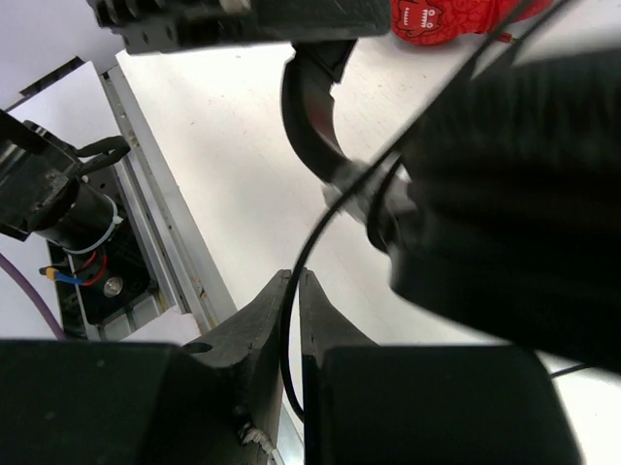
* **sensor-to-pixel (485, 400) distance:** 3 cm
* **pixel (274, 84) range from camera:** 42 cm
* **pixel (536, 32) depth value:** 36 cm
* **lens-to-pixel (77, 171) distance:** 31 cm
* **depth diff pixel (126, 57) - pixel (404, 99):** 16 cm
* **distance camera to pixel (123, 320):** 34 cm
